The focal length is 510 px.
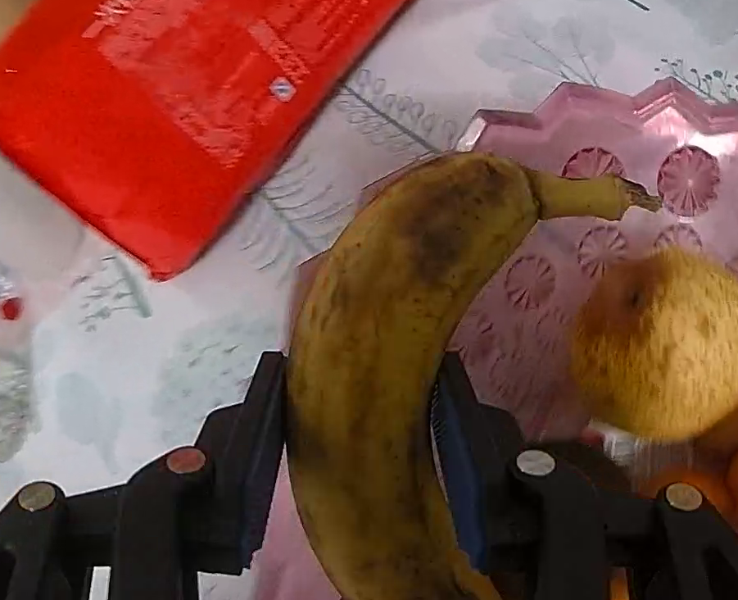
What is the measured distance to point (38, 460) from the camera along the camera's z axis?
0.260 meters

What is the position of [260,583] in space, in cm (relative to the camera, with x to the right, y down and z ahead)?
(-3.3, 9.2, 14.1)

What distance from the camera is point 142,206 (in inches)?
8.97

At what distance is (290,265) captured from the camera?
0.261 metres

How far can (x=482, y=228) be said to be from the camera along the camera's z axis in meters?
0.111

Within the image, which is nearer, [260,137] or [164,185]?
[164,185]

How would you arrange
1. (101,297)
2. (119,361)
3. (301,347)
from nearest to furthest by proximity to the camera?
1. (301,347)
2. (119,361)
3. (101,297)

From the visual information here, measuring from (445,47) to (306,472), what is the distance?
0.906 ft

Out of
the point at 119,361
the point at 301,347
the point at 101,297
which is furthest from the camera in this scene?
the point at 101,297

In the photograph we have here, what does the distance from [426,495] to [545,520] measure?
35mm

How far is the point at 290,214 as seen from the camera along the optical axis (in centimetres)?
27.2

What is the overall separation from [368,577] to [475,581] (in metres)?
0.026

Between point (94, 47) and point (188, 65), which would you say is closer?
point (94, 47)

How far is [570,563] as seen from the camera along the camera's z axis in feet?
0.195

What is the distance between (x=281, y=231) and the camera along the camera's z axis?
0.887 ft

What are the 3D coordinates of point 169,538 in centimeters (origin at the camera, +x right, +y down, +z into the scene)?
(-2.8, 3.5, 6.3)

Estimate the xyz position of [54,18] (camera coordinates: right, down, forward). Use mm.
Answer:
(-138, -119, 162)

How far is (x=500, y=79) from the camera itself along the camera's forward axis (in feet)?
0.876

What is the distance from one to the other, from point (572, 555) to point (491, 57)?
0.285 meters

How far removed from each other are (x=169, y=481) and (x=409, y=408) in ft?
0.159

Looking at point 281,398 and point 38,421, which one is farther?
point 38,421

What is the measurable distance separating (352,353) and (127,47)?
0.185 meters

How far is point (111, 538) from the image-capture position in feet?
0.222
